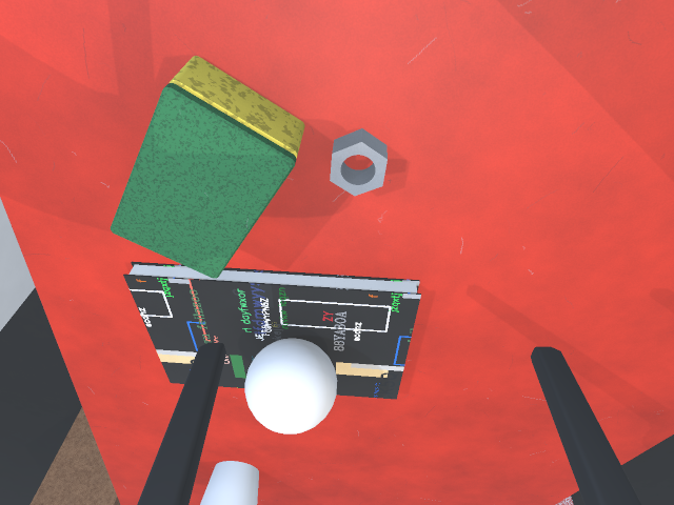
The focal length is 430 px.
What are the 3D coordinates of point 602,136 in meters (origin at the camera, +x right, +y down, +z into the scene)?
(0.122, -0.054, 0.199)

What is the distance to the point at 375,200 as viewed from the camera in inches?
9.10

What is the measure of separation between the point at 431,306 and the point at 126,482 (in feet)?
1.604

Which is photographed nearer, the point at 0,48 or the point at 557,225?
the point at 0,48

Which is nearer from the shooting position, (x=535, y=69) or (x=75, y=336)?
(x=535, y=69)

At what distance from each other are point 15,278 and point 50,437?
1725mm

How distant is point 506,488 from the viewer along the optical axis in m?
0.482

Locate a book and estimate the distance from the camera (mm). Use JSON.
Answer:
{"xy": [275, 310], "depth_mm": 279}

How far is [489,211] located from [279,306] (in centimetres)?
13.8

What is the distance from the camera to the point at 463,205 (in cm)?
23.0

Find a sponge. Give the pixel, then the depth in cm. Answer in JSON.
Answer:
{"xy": [206, 168], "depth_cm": 18.1}

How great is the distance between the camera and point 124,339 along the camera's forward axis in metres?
0.333

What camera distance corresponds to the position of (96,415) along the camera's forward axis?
42.4cm

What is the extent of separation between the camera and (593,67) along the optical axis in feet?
0.588

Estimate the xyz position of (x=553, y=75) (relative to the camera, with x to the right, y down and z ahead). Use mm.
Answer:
(91, -75, 182)

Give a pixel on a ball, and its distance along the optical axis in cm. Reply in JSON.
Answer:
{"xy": [291, 386], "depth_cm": 25.3}

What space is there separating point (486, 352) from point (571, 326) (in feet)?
0.196

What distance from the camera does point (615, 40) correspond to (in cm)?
17.2

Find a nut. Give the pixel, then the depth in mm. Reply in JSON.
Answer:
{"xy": [361, 177], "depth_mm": 214}

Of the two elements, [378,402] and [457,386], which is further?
[378,402]

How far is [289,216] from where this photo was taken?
24.2 cm
